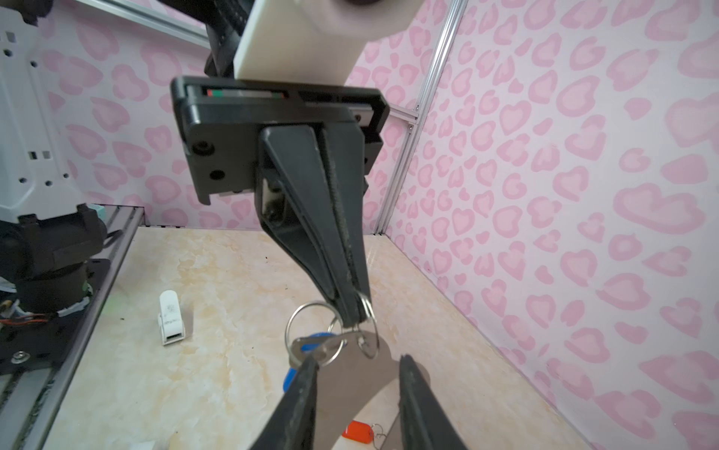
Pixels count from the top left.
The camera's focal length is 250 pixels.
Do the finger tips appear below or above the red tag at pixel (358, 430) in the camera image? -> Above.
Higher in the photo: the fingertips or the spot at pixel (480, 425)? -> The fingertips.
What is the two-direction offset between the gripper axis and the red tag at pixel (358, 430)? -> Right 0.003 m, then down 0.297 m.
